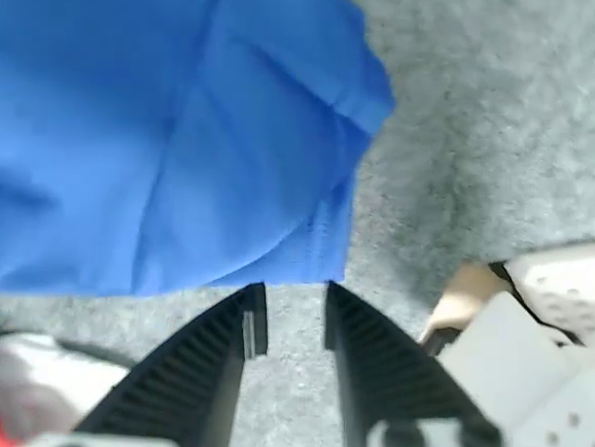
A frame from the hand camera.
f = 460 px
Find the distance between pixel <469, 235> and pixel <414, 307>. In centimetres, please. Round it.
4
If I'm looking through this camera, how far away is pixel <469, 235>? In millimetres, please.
200
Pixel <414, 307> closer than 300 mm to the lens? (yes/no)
Yes.
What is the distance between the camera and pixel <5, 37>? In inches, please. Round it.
6
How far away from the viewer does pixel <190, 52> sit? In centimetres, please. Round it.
16
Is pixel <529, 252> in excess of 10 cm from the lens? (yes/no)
Yes.
